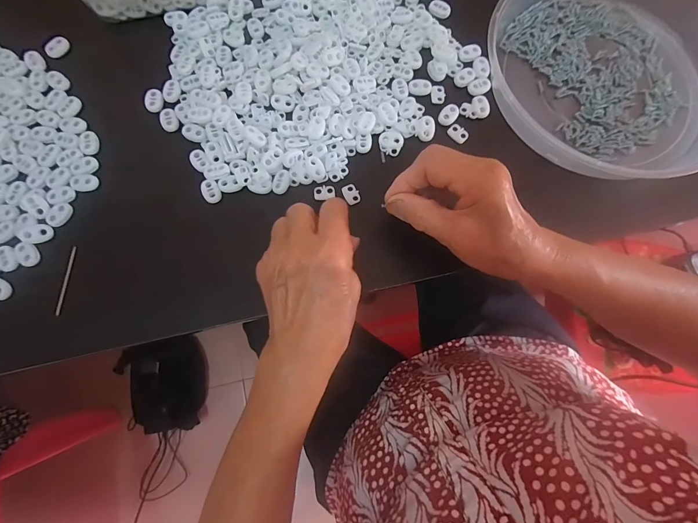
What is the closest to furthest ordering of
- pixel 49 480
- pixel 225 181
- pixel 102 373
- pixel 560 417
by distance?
1. pixel 560 417
2. pixel 225 181
3. pixel 102 373
4. pixel 49 480

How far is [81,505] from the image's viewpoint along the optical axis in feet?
3.92

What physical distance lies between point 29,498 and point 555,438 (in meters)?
1.51

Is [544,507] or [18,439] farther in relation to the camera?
[18,439]

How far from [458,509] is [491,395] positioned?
10.7 centimetres

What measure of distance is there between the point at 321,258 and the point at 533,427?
0.631ft

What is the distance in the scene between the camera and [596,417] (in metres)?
0.22

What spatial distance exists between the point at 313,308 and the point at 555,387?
0.768 ft

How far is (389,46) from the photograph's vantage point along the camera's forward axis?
33.3 cm

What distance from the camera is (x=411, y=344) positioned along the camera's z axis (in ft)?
1.83

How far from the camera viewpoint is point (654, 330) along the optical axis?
26.0 cm

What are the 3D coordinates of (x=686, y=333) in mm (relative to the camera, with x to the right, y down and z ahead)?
(251, 54, 248)

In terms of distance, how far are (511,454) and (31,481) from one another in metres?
1.47

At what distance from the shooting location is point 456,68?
1.083 feet

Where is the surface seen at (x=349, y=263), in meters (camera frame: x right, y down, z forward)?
(0.000, 0.001, 0.221)

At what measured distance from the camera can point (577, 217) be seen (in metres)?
0.56

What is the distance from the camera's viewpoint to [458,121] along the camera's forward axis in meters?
0.32

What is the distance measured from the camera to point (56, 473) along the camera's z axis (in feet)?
3.66

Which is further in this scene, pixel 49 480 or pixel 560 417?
pixel 49 480

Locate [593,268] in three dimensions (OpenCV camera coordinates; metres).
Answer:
(0.170, 0.005, 0.233)

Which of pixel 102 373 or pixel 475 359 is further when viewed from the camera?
pixel 102 373

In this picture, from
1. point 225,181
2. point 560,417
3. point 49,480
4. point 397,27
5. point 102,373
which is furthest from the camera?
point 49,480

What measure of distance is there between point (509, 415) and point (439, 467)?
2.95 inches
